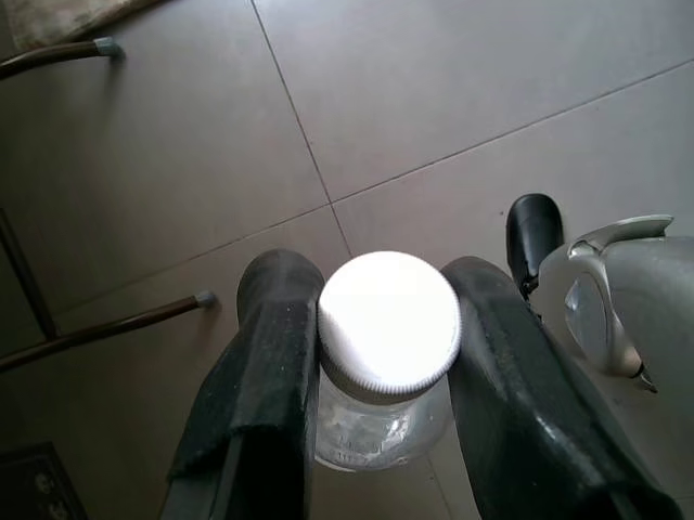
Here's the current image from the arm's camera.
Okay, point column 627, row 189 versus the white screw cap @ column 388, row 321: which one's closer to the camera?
The white screw cap @ column 388, row 321.
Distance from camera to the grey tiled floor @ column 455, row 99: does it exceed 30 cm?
Yes.
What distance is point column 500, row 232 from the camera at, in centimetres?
63.2 cm.
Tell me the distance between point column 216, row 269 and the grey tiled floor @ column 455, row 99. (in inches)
17.8 in.
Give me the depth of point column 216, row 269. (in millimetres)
723 mm.
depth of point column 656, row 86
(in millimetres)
571 mm.
